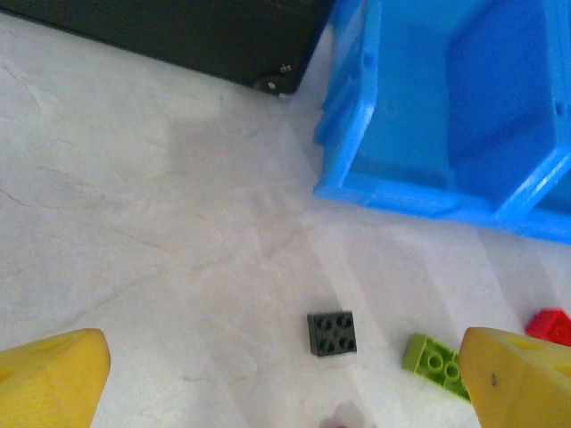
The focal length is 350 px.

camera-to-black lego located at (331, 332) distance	26.6 centimetres
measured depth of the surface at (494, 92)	29.8 centimetres
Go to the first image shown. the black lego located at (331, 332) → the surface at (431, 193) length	13.1 centimetres
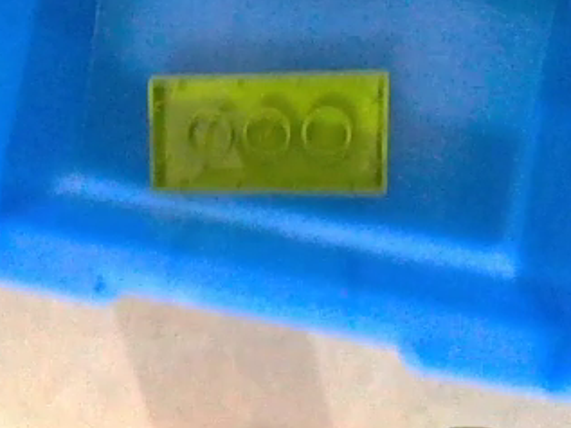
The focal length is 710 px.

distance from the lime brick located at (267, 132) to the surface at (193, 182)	2.5 centimetres
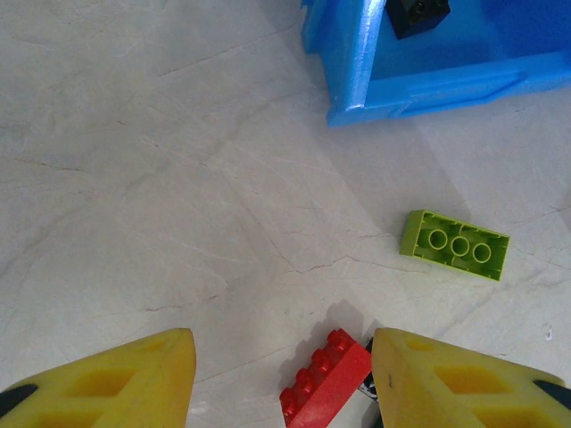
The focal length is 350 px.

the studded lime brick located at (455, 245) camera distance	23.6 centimetres
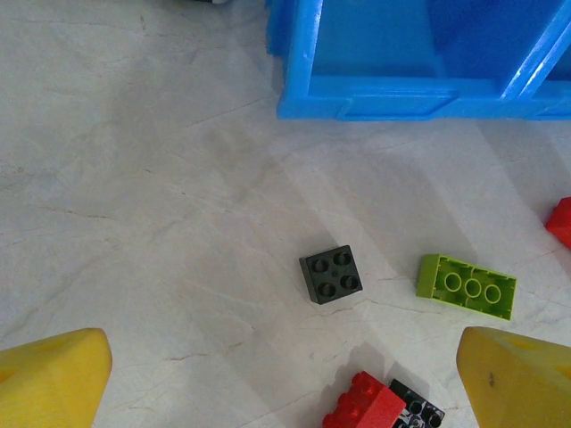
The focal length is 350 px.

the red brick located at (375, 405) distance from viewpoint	20.8 centimetres
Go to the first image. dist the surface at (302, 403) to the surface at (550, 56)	31.5 centimetres
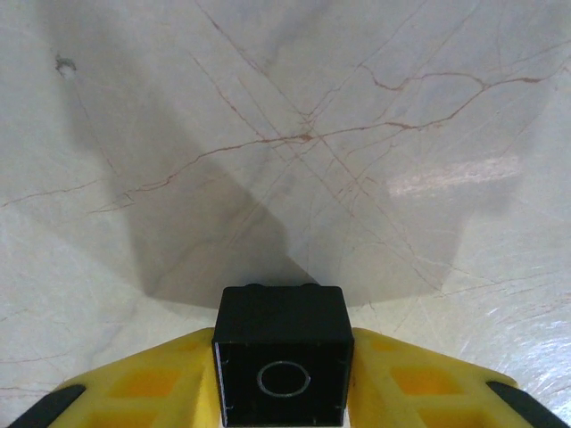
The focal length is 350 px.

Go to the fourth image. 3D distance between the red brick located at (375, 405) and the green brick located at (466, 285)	10.3 centimetres
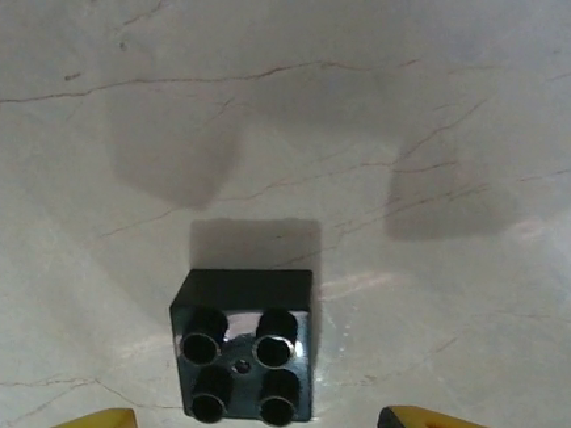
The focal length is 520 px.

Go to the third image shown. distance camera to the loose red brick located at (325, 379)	20.3 centimetres
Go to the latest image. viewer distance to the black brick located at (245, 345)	11.5 centimetres
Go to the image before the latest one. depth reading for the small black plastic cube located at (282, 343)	7.8 centimetres
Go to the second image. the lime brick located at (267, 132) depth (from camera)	19.5 centimetres
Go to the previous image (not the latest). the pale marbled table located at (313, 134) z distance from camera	8.1 centimetres
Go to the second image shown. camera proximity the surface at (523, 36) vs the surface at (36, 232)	The surface at (36, 232)
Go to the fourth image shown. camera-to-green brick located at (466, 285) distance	24.1 centimetres
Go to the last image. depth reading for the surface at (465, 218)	12.0 centimetres
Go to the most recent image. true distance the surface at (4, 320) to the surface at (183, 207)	6.6 centimetres
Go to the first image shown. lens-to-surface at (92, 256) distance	26.1 centimetres
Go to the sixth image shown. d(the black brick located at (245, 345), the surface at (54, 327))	6.1 centimetres
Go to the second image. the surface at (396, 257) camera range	19.6 centimetres
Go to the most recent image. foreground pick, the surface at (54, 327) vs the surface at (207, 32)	The surface at (207, 32)
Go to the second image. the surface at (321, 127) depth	19.4 centimetres
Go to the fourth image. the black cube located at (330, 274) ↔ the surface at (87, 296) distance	15.3 centimetres
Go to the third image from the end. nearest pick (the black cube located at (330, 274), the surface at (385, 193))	The black cube located at (330, 274)
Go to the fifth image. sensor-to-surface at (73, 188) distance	8.7 centimetres
